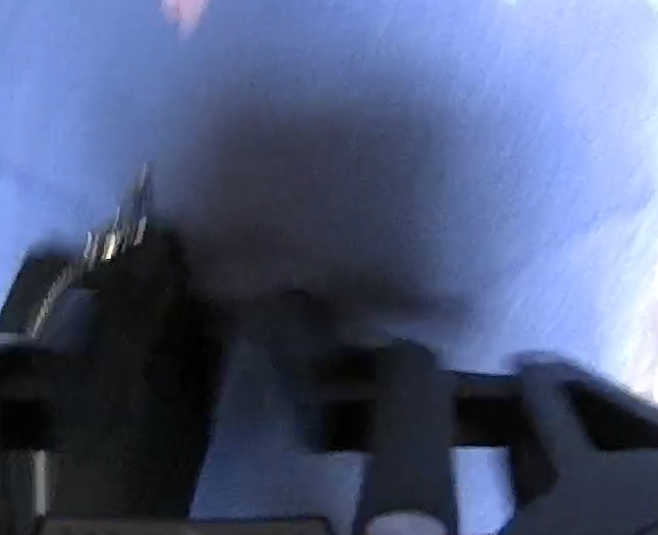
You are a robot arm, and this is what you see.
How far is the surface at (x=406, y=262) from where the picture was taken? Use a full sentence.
Seen from the camera, the surface at (x=406, y=262) lies at a depth of 154 millimeters.
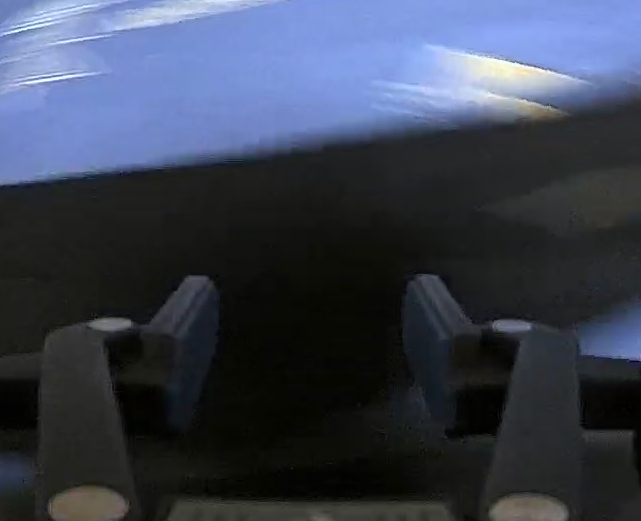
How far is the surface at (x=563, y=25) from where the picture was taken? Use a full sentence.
Seen from the camera, the surface at (x=563, y=25) lies at a depth of 491 millimeters.
